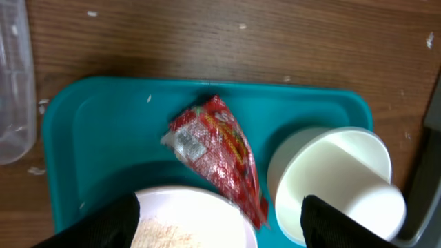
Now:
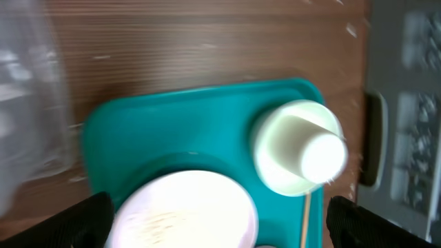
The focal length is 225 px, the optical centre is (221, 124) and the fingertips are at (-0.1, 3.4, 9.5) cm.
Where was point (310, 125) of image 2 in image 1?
[356, 165]
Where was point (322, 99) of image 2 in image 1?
[372, 124]
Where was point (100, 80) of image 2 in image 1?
[84, 47]
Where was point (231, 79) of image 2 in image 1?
[262, 77]
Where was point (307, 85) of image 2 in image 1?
[359, 103]
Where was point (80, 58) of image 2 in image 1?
[59, 9]
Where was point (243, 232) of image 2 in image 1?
out of view
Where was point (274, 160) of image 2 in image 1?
[297, 201]
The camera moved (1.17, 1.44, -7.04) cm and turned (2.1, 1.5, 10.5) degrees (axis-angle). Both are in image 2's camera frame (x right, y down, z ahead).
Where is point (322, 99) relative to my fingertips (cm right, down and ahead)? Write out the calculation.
In image 1: (372, 124)
Lens distortion: small
Without the rotation = (372, 124) rotated by (-2.1, -1.5, -10.5) degrees = (362, 106)
Disparity in x = 362 - 322 = 40 px
Pixels from centre = 362 - 221 = 141 px
Depth = (focal length · move right - pixels from centre · move ahead) / disparity = (225 · 1.17 - 141 · (-7.04)) / 40 = (263.25 - (-992.64)) / 40 = 1255.89 / 40 = 31.4 cm
Right of the camera ≈ 14.3 cm
Down from the camera ≈ -3.6 cm
From the fingertips = (right, down, depth) - fingertips = (14.3, -3.6, 31.4) - (-0.1, 3.4, 9.5) = (14.4, -7.0, 21.9) cm
If I closed now, would that point be between the fingertips? no
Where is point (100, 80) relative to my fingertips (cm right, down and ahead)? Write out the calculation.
In image 1: (84, 47)
Lens distortion: small
Without the rotation = (84, 47) rotated by (-2.1, -1.5, -10.5) degrees = (66, 82)
Disparity in x = 66 - 100 = -34 px
Pixels from centre = 66 - 221 = -155 px
Depth = (focal length · move right - pixels from centre · move ahead) / disparity = (225 · 1.17 - (-155) · (-7.04)) / (-34) = (263.25 - 1091.2) / (-34) = -827.95 / (-34) = 24.4 cm
Right of the camera ≈ -13.4 cm
Down from the camera ≈ -4.8 cm
From the fingertips = (right, down, depth) - fingertips = (-13.4, -4.8, 24.4) - (-0.1, 3.4, 9.5) = (-13.3, -8.2, 14.9) cm
If I closed now, would that point be between the fingertips? no
